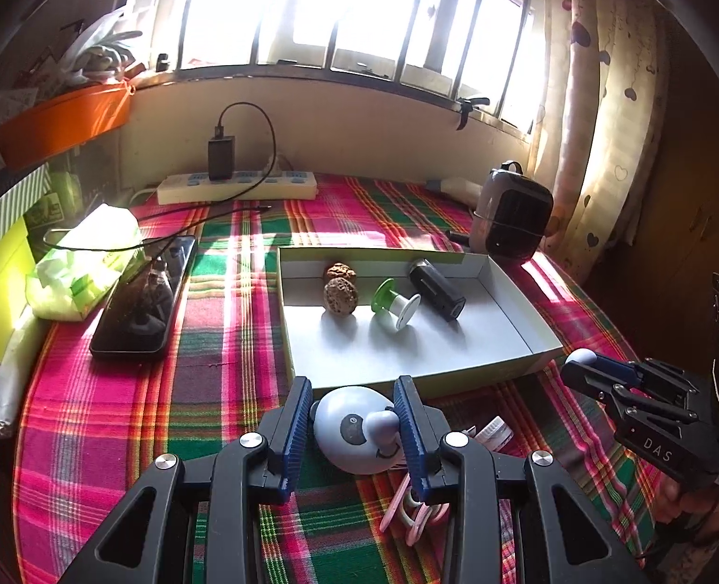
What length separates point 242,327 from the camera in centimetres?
21.7

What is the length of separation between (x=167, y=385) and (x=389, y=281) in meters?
0.193

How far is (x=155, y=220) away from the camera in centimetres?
32.4

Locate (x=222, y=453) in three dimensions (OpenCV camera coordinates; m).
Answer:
(-0.039, 0.045, 0.067)

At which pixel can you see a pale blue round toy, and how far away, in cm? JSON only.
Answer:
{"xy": [353, 436], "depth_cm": 10.3}

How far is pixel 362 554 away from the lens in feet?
0.358

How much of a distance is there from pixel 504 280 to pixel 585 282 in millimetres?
887

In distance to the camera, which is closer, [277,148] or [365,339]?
[365,339]

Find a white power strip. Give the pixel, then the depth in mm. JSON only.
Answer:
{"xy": [237, 186], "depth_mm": 389}

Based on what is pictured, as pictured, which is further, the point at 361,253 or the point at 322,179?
the point at 322,179

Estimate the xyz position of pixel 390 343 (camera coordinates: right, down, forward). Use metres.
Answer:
(0.026, 0.042, 0.233)

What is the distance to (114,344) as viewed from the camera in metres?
0.162

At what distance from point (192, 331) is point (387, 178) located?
0.517 m

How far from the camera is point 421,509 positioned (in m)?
0.122

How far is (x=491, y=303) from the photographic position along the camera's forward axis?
30.8 centimetres

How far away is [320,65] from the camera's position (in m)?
0.417

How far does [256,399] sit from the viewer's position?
17.3 cm

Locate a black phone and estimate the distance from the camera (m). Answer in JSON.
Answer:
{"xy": [143, 299], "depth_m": 0.208}

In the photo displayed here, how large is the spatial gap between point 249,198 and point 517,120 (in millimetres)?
690

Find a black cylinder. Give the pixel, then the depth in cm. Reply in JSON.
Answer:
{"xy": [438, 289], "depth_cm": 26.7}

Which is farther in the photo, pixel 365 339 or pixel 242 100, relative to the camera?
pixel 242 100

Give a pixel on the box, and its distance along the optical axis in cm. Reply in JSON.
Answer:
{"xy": [518, 367], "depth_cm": 21.1}
